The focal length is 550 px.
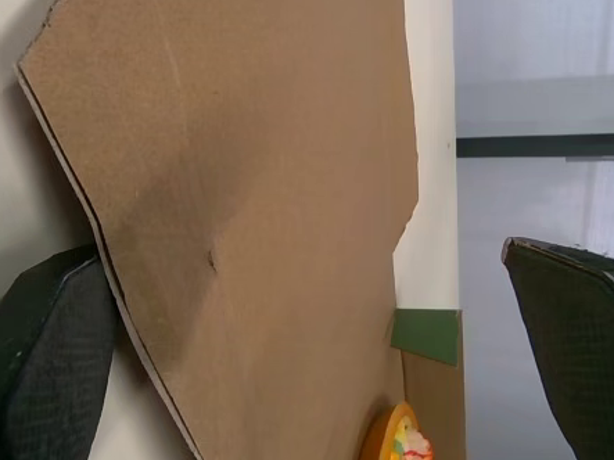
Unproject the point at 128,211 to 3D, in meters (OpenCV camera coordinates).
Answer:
(-0.029, -0.003, 0.088)

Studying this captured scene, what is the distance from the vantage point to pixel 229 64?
0.126 meters

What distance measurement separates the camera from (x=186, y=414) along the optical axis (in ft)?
0.329

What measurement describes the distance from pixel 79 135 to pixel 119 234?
0.017m

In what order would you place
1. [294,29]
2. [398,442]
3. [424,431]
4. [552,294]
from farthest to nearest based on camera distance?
1. [424,431]
2. [398,442]
3. [294,29]
4. [552,294]

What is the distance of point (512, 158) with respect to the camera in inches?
34.61

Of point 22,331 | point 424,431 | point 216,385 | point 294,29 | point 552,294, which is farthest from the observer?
point 424,431

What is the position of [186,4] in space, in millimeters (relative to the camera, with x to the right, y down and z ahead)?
(-24, -46, 107)

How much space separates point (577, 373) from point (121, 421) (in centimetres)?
7.4

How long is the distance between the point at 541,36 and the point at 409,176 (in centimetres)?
53.5

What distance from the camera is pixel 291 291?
6.68 inches

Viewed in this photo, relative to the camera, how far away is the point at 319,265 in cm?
20.1

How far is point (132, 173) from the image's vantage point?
8.9 centimetres

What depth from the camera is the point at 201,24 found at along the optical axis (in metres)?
0.113

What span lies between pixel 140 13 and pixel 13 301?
0.054m

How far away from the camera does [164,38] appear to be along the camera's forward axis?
0.099 m

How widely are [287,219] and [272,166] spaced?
20 millimetres

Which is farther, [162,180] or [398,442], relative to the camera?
[398,442]

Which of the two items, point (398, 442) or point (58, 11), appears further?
point (398, 442)

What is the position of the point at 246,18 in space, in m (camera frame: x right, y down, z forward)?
(-0.015, -0.053, 0.134)

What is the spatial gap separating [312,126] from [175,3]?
90 mm

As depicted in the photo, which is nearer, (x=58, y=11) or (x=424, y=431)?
(x=58, y=11)

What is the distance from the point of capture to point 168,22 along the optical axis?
10.1 cm
